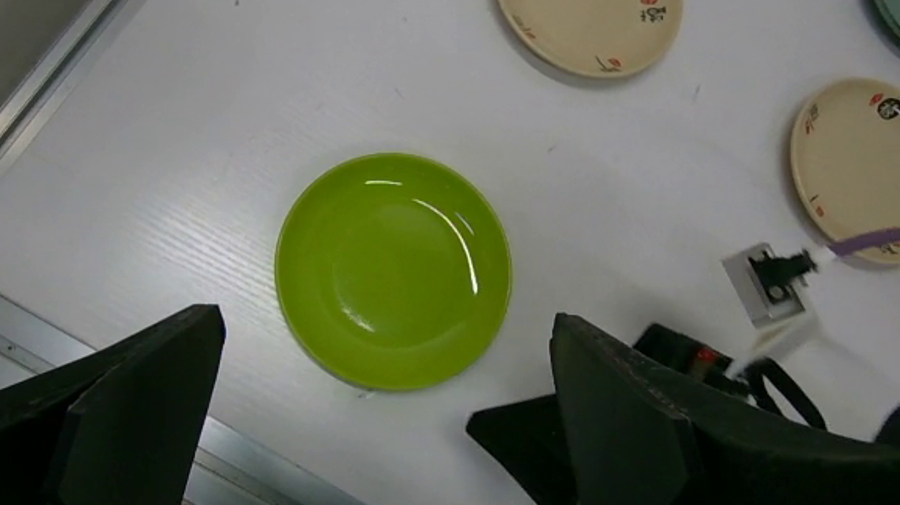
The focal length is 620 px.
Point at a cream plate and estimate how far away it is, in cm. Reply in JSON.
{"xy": [849, 134], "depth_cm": 48.5}
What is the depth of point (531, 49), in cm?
43.9
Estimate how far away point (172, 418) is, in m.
0.121
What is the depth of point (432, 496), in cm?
37.9
